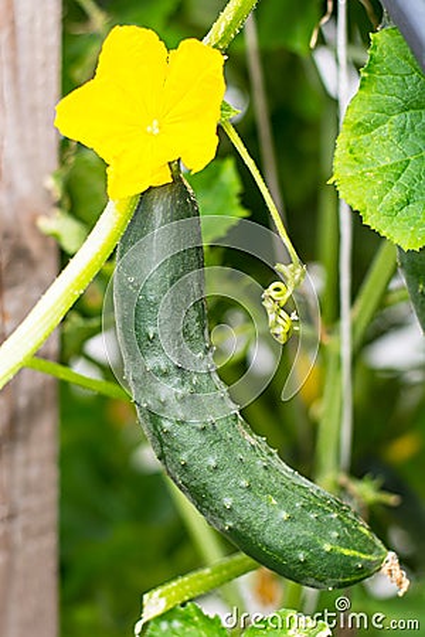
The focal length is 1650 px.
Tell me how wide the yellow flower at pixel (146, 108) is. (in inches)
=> About 1.9 in across.
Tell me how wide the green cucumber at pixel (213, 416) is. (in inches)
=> About 1.2 in across.
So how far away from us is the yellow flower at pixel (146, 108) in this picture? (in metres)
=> The depth is 0.510 m.
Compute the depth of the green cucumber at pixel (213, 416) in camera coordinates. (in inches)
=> Roughly 21.3 in.
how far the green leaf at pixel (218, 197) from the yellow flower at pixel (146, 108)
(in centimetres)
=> I'd say 18.1 cm.
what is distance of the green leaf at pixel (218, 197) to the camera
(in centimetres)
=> Estimated at 68.8 cm.
